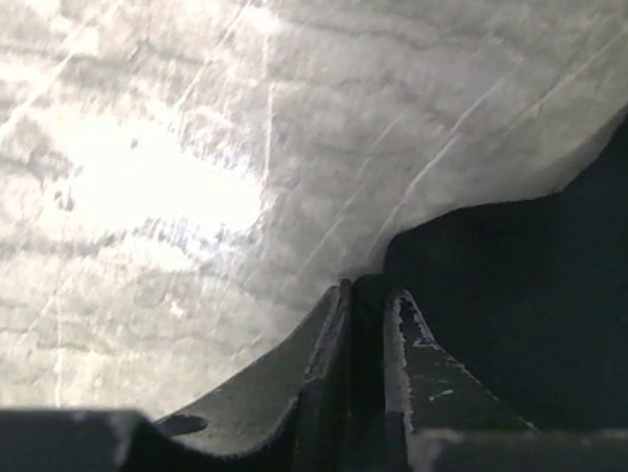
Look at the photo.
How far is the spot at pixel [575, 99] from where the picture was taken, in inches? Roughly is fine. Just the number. 5
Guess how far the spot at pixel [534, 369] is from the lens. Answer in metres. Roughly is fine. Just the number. 0.15
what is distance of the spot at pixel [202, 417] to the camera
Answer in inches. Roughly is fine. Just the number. 3
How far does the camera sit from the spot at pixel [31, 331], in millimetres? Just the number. 162
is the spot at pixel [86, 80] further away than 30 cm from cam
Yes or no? no
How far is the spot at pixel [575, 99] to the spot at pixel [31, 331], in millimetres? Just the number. 131
